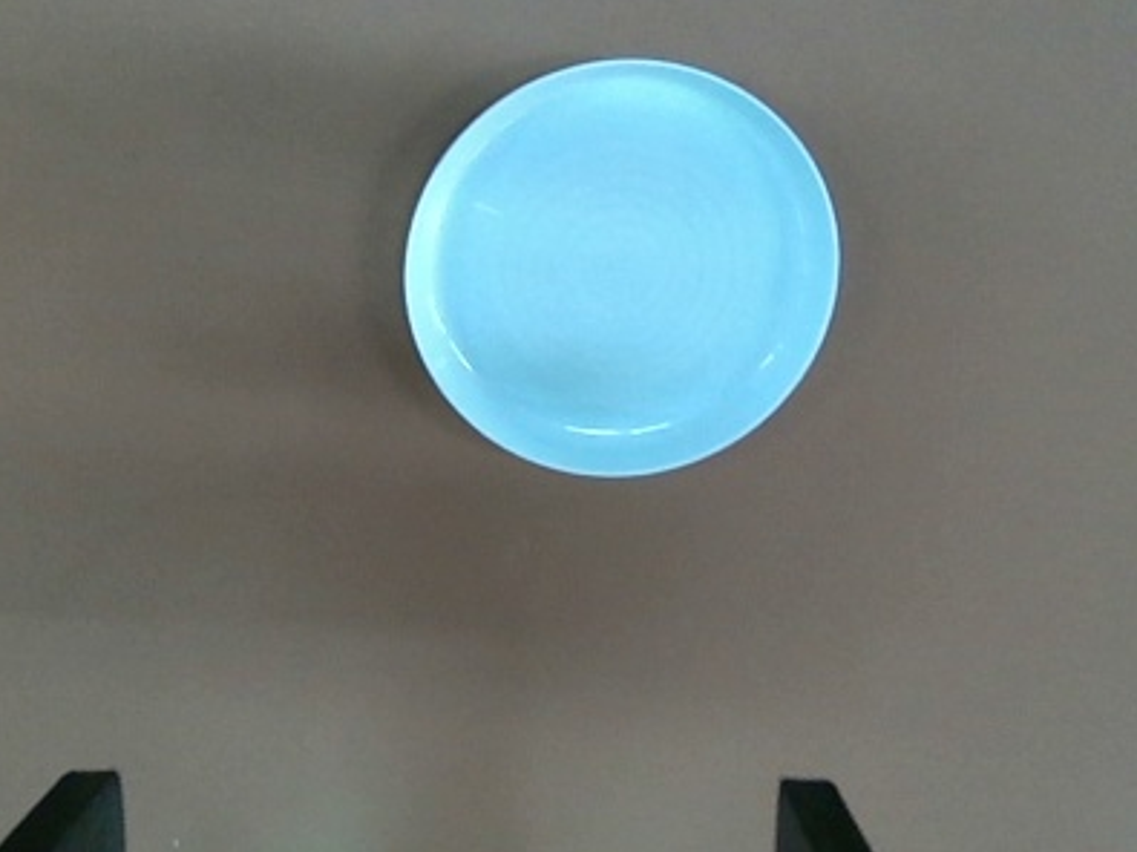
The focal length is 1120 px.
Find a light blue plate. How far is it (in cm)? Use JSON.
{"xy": [626, 237], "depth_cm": 48.0}
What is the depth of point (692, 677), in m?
0.583
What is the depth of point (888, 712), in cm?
59.8
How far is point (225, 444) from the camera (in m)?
0.516
